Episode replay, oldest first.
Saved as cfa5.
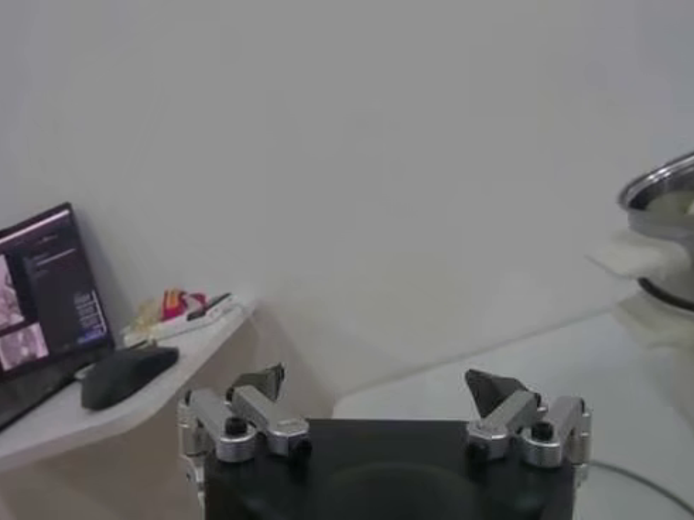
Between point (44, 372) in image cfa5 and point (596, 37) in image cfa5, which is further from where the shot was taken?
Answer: Point (44, 372) in image cfa5
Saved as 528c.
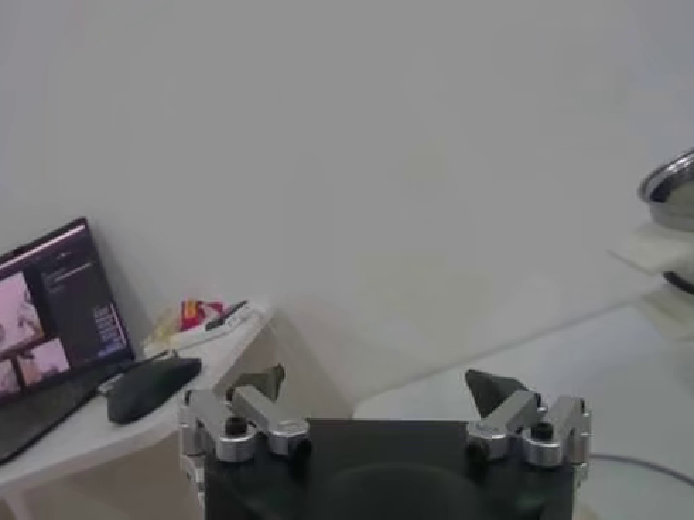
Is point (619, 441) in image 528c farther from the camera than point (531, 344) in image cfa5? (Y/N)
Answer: N
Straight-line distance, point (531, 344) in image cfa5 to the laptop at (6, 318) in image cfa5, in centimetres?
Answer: 84.7 cm
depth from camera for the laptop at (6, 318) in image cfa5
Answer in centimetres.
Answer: 78.5 cm
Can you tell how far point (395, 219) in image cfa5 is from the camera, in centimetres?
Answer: 69.2 cm
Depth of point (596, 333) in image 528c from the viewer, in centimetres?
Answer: 62.7 cm
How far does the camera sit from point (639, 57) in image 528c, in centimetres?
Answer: 59.8 cm
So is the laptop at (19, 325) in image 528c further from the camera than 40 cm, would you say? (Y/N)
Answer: Y
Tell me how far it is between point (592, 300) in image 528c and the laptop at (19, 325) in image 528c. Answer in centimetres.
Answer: 92.8 cm
